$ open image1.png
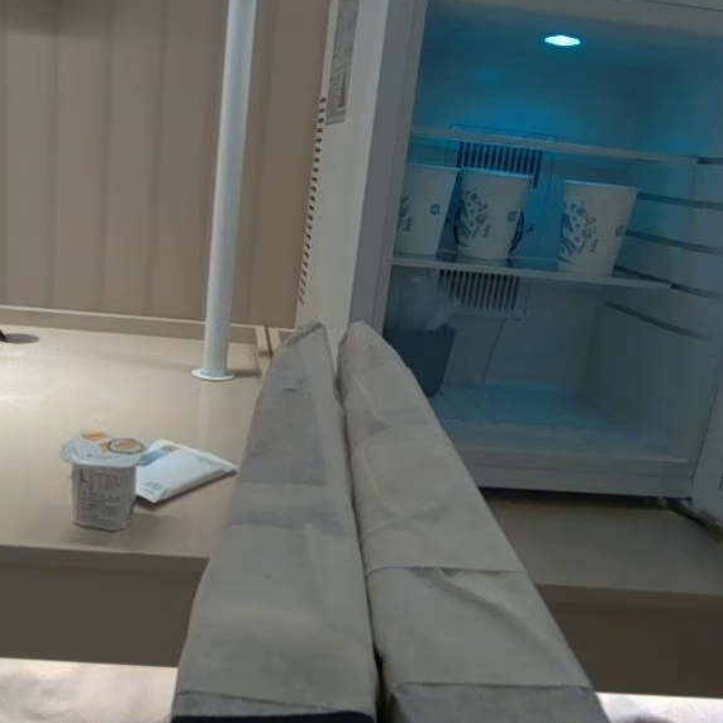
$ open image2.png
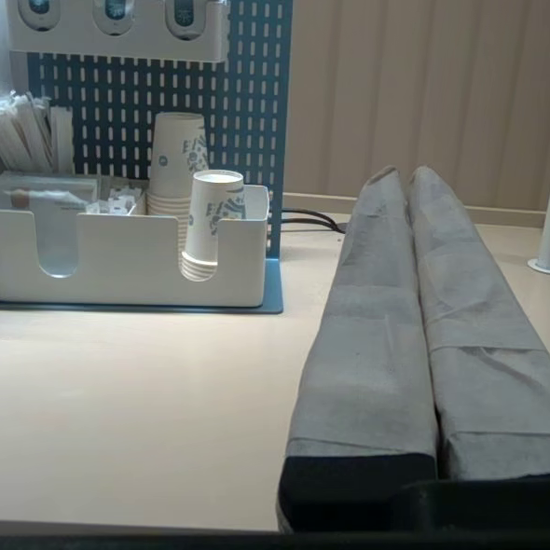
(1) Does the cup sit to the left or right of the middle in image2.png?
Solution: left
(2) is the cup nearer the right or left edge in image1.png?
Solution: right
